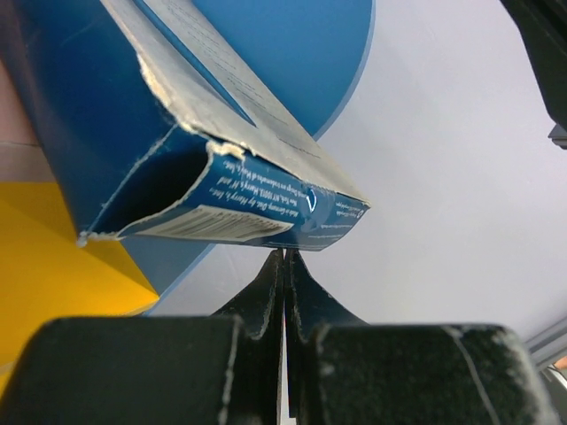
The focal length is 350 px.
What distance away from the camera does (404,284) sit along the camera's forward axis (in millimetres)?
491

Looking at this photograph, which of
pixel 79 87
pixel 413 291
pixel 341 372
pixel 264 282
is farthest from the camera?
pixel 413 291

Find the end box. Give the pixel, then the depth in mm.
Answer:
(249, 209), 75 mm

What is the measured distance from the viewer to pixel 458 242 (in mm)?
465

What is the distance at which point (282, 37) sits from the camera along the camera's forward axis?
20.5 centimetres

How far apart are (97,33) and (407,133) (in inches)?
15.40

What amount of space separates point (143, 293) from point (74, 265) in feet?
0.159

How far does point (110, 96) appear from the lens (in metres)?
0.060

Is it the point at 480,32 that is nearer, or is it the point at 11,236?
the point at 11,236

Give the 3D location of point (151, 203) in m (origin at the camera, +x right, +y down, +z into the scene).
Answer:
(-0.025, -0.002, 0.063)

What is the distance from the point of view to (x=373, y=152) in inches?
16.37

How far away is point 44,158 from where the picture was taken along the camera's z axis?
8.0 cm

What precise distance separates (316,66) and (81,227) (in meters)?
0.171

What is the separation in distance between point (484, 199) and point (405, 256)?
12.3 cm

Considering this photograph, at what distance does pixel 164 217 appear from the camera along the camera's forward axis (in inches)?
2.52

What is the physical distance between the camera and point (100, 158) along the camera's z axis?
61 mm

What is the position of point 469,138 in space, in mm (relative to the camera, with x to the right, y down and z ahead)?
(216, -90, 412)

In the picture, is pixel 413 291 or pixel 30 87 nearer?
pixel 30 87
